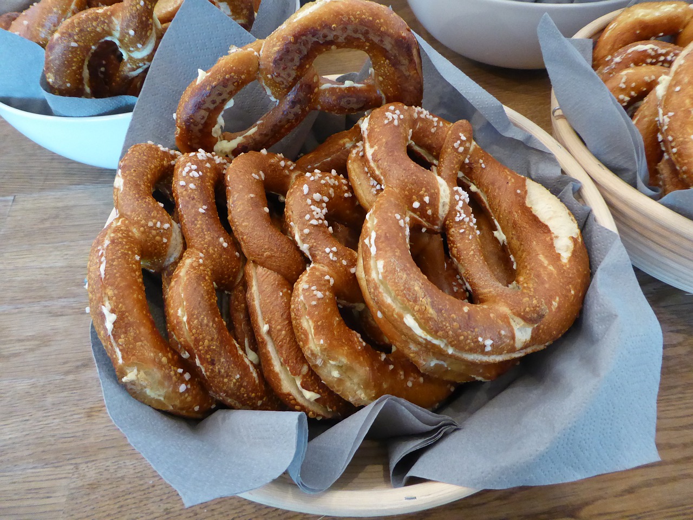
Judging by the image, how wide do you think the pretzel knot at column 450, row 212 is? 145 mm
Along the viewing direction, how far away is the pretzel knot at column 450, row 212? 325 mm
